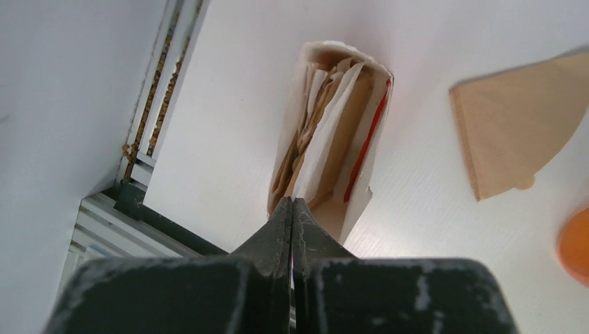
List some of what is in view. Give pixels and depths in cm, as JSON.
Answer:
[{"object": "metal rail", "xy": [149, 104], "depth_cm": 38.7}]

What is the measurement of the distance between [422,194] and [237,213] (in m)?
0.20

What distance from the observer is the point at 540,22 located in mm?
248

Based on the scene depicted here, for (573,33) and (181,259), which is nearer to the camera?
(181,259)

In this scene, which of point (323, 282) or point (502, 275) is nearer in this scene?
point (323, 282)

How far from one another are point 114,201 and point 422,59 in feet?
1.39

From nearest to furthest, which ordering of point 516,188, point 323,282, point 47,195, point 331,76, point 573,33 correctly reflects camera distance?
point 323,282 → point 331,76 → point 573,33 → point 516,188 → point 47,195

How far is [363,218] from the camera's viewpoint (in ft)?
1.06

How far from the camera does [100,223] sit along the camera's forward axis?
15.54 inches

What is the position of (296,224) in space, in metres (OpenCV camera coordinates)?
(0.000, 0.020, 0.106)

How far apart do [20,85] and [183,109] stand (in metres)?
0.14

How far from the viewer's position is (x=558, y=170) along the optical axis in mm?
273

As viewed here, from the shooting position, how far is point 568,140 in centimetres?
26.5

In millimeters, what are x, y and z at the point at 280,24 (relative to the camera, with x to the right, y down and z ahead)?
(-15, -139, 288)

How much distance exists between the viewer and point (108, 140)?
381 millimetres

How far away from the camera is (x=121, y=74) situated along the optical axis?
0.34 m

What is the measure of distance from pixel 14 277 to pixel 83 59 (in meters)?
0.28

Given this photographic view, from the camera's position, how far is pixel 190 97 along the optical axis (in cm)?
32.7
